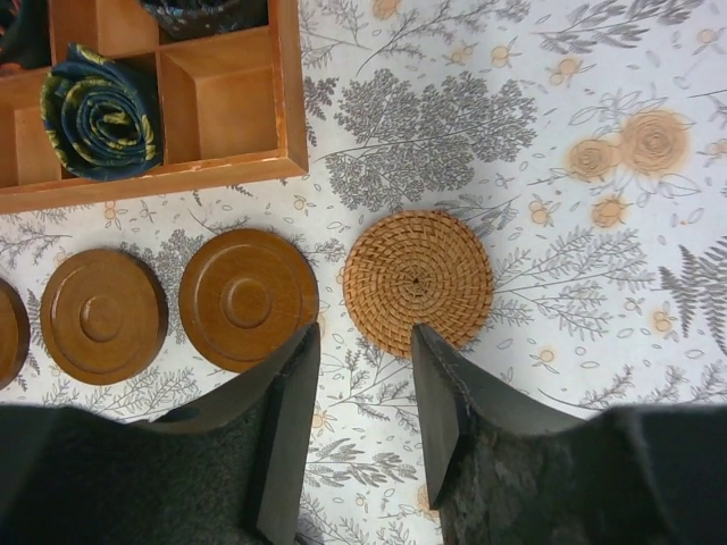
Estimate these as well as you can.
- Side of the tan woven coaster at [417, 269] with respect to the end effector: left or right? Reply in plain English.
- With respect to the fingers, the tan woven coaster at [417, 269] is located on the right.
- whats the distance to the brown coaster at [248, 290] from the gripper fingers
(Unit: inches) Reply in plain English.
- The gap between the jaw tips and the brown coaster at [248, 290] is about 8.2 in.
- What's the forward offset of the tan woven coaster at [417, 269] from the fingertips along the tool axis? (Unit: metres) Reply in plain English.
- Depth-wise, along the approach, the tan woven coaster at [417, 269] lies in front of the fingers by 0.128 m.
